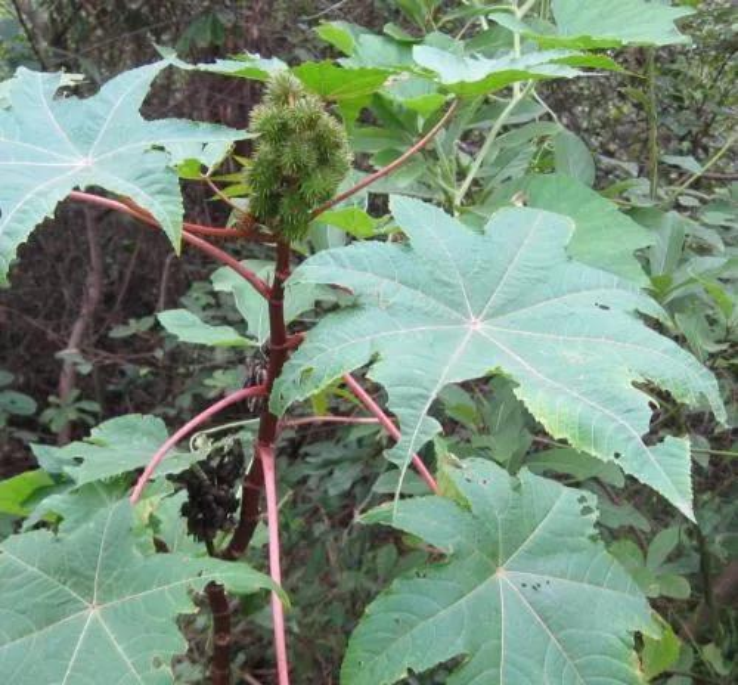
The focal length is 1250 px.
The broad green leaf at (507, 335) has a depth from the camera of 865 mm.
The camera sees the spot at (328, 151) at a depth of 881 mm.
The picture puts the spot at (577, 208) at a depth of 1012 mm.
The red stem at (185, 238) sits 897 mm from the camera.
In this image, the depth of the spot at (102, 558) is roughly 836 mm.
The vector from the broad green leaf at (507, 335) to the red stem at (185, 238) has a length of 241 mm.
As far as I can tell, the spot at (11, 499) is 1009 mm from the camera.
